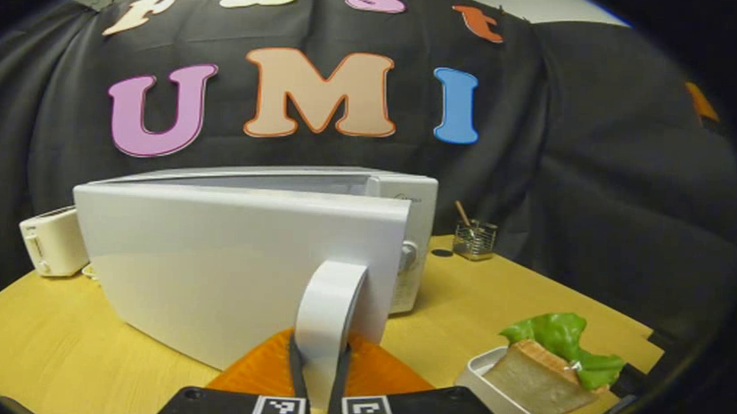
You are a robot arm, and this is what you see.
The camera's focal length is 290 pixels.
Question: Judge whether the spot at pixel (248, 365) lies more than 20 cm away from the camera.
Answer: no

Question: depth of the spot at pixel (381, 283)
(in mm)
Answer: 140 mm

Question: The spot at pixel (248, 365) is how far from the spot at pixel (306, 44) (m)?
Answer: 0.717 m

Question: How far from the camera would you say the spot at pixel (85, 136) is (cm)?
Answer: 43.0 cm

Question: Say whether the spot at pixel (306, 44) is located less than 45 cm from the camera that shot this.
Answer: no

